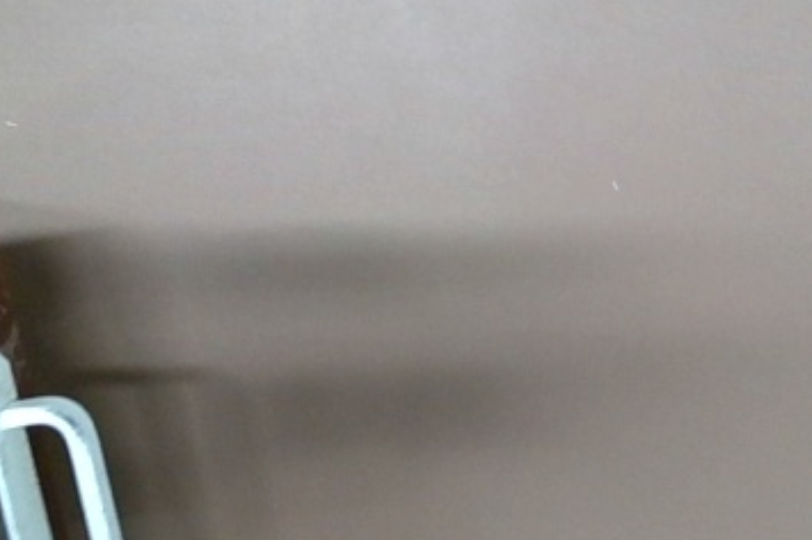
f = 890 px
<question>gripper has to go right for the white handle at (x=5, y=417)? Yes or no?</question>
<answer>No.</answer>
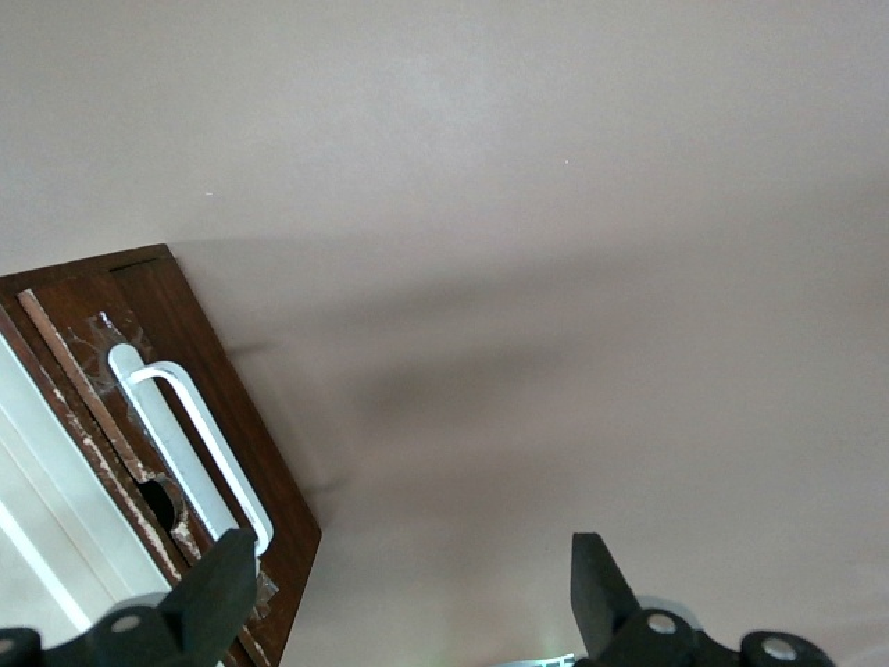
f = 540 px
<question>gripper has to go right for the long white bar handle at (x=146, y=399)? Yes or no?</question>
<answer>No.</answer>
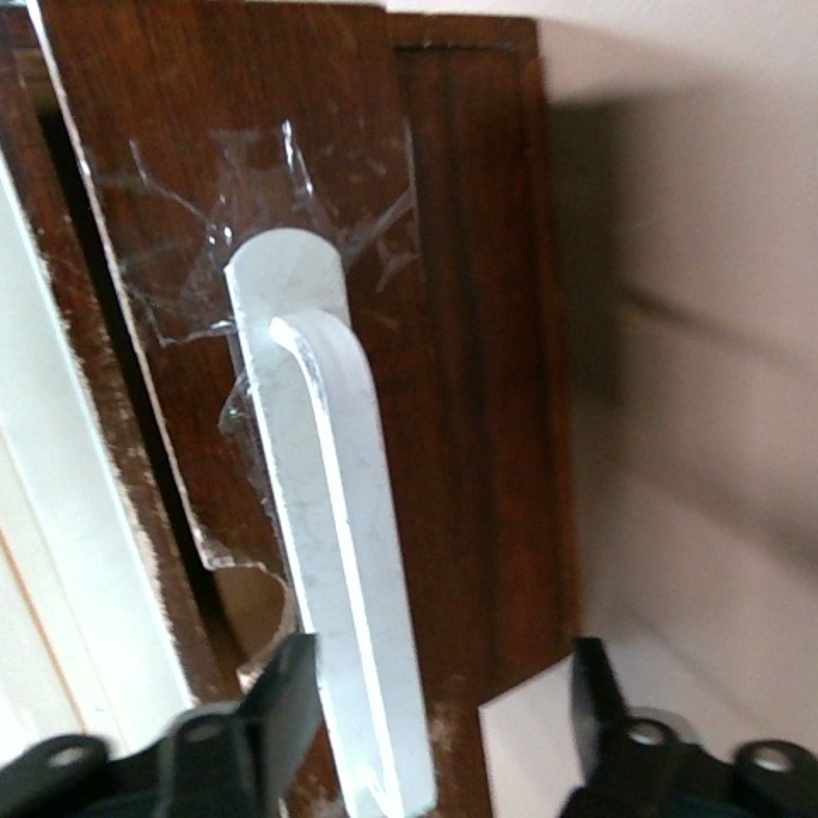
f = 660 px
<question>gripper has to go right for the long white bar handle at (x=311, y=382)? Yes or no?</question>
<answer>No.</answer>
